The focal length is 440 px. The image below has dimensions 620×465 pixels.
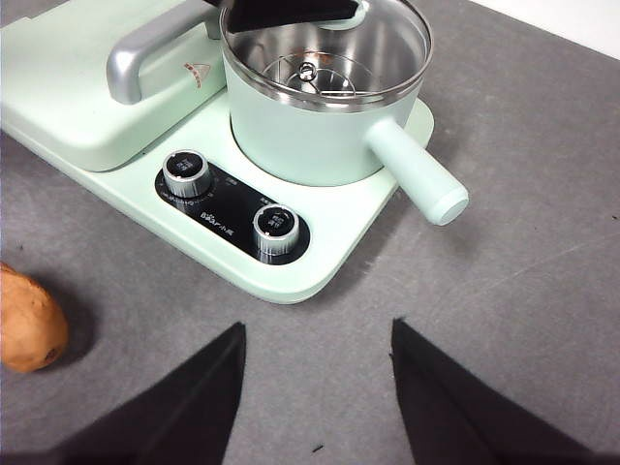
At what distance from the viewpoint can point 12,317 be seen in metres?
0.287

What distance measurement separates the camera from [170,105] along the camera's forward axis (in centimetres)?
35.9

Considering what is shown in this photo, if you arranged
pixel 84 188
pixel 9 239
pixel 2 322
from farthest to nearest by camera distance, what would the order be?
pixel 84 188 → pixel 9 239 → pixel 2 322

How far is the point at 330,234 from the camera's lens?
335 mm

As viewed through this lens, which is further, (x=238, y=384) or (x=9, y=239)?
(x=9, y=239)

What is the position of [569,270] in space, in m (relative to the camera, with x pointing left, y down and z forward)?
(-0.231, 0.037, 0.403)

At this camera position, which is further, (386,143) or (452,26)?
(452,26)

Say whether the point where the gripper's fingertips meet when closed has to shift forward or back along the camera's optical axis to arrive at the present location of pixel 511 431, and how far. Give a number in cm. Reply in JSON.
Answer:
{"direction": "back", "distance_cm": 5.3}

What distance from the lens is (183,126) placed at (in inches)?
14.96

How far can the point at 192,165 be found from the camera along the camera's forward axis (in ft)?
1.090

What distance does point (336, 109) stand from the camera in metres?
0.292

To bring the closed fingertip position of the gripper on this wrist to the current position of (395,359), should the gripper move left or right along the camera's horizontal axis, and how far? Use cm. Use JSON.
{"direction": "right", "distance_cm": 1.9}

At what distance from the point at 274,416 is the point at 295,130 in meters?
0.204

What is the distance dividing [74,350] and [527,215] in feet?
1.365

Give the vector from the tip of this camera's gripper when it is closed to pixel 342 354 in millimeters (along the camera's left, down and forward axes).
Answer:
(-18, 67, 218)

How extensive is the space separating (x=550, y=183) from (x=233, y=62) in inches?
13.69

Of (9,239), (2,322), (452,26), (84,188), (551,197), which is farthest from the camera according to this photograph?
(452,26)

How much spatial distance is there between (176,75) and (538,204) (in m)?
0.364

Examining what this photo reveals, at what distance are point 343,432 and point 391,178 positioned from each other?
0.202 m

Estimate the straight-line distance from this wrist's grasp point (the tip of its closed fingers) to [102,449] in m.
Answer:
0.066

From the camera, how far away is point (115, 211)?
39.3cm

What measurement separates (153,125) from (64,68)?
8.9cm

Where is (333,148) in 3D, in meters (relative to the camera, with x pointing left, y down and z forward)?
(-0.012, -0.061, 0.321)

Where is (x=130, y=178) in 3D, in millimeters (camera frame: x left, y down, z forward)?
(147, -41, 344)

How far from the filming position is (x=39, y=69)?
358 millimetres

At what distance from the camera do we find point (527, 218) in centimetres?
43.3

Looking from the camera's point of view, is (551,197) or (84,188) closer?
(84,188)
